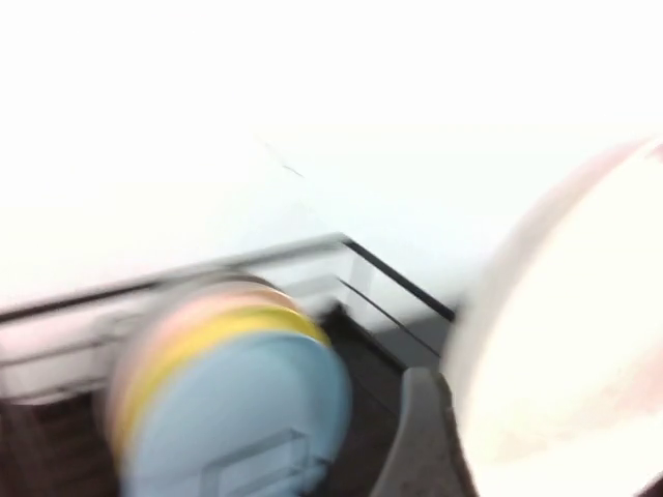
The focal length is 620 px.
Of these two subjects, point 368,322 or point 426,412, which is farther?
point 368,322

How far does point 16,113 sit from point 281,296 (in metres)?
0.25

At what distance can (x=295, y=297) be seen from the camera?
774 mm

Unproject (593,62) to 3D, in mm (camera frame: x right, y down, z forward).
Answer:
(369, -271, 879)

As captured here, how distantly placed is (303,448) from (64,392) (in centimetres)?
26.1

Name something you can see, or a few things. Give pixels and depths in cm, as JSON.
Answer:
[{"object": "yellow plate", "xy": [223, 331], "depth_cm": 48.4}]

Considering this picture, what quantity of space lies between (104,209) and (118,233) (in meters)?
0.03

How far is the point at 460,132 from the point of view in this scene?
78.9 centimetres

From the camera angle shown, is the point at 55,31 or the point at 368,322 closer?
the point at 55,31

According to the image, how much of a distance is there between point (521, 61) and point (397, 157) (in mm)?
209

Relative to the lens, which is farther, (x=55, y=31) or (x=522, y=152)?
(x=522, y=152)

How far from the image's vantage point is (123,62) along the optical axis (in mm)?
513

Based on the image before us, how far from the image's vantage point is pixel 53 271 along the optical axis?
563 mm

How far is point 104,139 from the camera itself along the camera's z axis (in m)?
0.53

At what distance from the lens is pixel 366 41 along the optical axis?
2.113 feet

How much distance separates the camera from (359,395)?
0.74 meters

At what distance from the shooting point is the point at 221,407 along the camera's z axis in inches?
18.68

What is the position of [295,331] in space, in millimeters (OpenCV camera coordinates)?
(-25, 59, 493)
